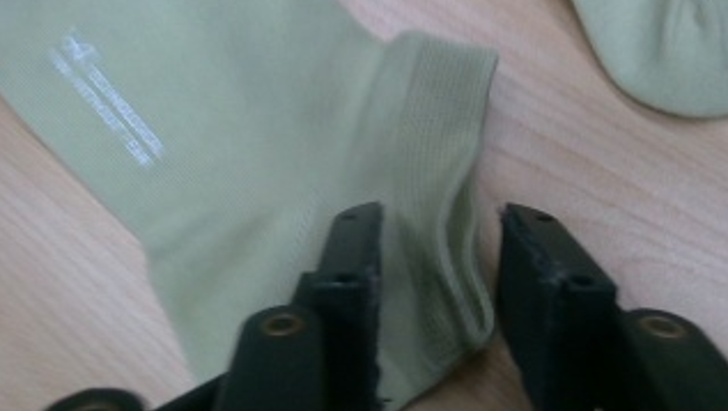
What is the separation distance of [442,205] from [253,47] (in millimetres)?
70

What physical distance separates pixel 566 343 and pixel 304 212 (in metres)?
0.06

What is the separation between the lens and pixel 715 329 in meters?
0.11

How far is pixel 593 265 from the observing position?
75mm

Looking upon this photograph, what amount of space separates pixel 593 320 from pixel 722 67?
9.2cm

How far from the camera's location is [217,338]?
0.327 ft

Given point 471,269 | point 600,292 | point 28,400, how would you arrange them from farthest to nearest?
point 28,400, point 471,269, point 600,292

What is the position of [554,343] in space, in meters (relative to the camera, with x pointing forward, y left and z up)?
(0.071, -0.028, -0.020)

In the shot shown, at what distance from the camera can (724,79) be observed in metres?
0.12

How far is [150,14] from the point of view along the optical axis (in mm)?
136

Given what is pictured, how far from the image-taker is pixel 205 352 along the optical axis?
103 mm

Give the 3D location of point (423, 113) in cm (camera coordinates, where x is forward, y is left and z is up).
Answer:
(10.5, -1.3, 1.9)

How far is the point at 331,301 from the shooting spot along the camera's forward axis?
0.07 metres

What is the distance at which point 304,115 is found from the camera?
128 millimetres

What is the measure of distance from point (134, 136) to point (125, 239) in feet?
0.09

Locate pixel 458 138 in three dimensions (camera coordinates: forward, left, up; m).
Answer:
(0.103, -0.020, 0.014)

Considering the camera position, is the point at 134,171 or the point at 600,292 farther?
the point at 134,171

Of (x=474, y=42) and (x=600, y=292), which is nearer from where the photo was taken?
(x=600, y=292)

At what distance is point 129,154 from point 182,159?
0.045 feet

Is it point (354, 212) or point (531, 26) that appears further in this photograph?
point (531, 26)

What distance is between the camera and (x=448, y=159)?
0.10 metres

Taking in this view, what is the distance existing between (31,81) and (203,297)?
0.08m

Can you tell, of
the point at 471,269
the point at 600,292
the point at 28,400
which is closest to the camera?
the point at 600,292
